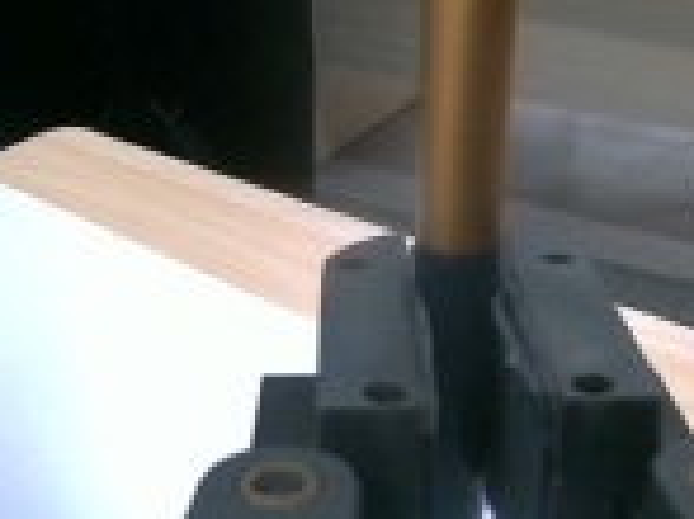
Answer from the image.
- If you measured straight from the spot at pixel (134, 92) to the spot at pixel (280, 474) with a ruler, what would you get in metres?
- 1.61 m
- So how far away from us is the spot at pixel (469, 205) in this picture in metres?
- 0.09 m
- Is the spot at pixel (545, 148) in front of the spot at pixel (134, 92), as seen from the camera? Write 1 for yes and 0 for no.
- 0
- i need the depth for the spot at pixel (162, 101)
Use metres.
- 1.61 m
